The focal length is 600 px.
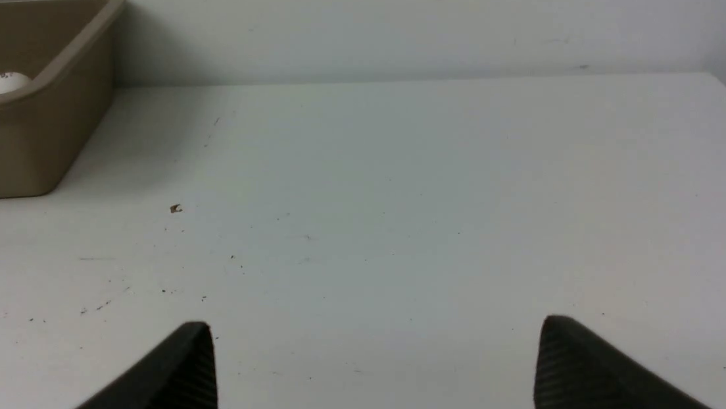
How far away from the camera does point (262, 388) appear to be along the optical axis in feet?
0.967

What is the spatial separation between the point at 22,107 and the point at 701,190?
45.6 centimetres

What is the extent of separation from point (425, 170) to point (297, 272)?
0.144m

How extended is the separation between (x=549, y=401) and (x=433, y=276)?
9.72 inches

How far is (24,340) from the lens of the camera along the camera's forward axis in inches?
12.90

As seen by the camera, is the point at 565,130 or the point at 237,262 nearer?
the point at 237,262

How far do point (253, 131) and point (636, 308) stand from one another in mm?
332

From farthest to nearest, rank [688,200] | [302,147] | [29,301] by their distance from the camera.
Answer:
[302,147]
[688,200]
[29,301]

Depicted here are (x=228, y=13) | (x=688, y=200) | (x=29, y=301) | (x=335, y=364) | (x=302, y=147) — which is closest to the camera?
(x=335, y=364)

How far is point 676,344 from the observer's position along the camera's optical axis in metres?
0.310

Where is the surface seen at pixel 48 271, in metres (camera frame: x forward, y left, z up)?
(0.375, 0.198, -0.042)

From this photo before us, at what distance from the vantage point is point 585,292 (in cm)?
34.3

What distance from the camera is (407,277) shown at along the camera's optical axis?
14.08 inches

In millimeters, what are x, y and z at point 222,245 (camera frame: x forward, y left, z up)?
(389, 92, -27)

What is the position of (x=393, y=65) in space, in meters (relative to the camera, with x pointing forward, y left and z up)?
(0.589, -0.030, 0.137)

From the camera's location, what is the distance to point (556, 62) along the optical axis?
58.3cm

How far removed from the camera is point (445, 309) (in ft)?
1.098

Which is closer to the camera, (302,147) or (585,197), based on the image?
(585,197)

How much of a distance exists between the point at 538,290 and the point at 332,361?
12.7cm

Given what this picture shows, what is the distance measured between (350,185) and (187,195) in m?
0.121

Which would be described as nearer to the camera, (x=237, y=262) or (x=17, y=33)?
(x=237, y=262)

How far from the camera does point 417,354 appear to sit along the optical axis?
0.310m

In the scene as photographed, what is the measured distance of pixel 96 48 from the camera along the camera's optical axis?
1.639 feet
